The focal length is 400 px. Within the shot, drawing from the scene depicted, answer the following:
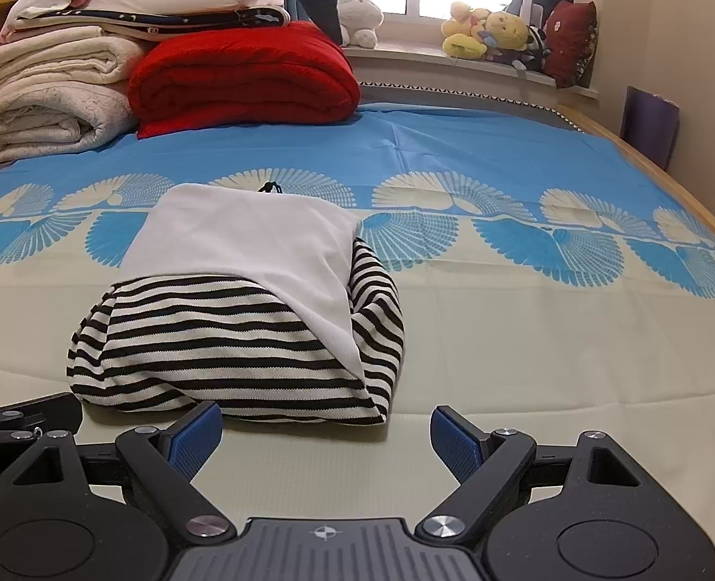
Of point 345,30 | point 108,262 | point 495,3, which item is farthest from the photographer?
point 495,3

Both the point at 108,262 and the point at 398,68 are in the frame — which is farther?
the point at 398,68

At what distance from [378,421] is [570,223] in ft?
1.710

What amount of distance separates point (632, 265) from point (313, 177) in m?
0.555

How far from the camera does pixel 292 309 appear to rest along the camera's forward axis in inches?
11.85

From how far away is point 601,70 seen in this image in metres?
1.163

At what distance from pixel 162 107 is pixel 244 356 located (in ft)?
2.846

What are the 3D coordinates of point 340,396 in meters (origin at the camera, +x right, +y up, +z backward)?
(-0.012, -0.077, -0.283)

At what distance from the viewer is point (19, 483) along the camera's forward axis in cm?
5.3

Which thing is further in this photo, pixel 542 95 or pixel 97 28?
pixel 542 95

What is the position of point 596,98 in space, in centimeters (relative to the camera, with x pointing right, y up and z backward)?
(95.4, 76.6, -124.8)

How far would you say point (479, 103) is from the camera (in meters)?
1.201

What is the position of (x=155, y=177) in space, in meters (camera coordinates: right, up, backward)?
(-0.385, 0.224, -0.684)

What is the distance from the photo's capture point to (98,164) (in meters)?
0.761

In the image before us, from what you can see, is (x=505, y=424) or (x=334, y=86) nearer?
(x=505, y=424)

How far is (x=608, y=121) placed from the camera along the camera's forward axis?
123.8 cm

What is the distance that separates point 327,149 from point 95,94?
0.652 m

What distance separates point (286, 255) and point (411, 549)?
32.6 cm

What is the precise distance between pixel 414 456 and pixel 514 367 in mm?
142

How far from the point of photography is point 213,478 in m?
0.258

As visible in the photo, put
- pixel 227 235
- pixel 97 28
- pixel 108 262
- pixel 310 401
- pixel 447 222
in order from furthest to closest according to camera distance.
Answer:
pixel 97 28 → pixel 447 222 → pixel 108 262 → pixel 227 235 → pixel 310 401

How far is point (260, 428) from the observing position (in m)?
0.297

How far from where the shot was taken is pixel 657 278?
0.507m
